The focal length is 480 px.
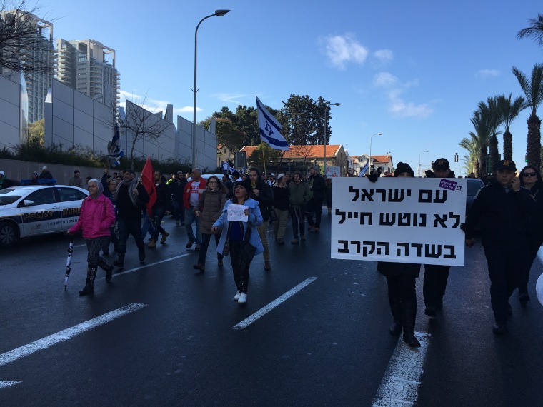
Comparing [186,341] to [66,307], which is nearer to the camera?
[186,341]

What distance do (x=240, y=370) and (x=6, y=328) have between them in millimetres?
2872

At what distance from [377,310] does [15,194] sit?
30.5 feet

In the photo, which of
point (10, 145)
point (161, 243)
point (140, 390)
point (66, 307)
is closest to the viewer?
point (140, 390)

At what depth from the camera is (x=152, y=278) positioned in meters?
7.87

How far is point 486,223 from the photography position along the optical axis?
16.8ft

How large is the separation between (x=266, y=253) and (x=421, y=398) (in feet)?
17.9

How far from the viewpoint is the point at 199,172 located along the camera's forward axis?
10781 mm

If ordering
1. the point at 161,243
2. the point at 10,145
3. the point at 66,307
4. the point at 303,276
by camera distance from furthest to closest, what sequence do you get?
the point at 10,145
the point at 161,243
the point at 303,276
the point at 66,307

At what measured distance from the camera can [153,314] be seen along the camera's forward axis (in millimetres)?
5777

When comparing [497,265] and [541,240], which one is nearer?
[497,265]

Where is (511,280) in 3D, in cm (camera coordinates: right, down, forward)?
(259, 83, 516)

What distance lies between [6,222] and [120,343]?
751cm

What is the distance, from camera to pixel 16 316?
224 inches

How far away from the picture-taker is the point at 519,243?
5094 mm

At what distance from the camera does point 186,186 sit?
36.6ft

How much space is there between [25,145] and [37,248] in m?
15.4

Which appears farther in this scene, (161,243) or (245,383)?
(161,243)

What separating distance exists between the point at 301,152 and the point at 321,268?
235 ft

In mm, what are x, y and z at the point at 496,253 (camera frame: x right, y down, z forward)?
(2359, 529, 5031)

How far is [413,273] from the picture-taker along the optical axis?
471 cm

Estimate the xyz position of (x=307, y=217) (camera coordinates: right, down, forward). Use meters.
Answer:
(1.11, 0.43, 14.75)

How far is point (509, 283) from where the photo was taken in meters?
5.21
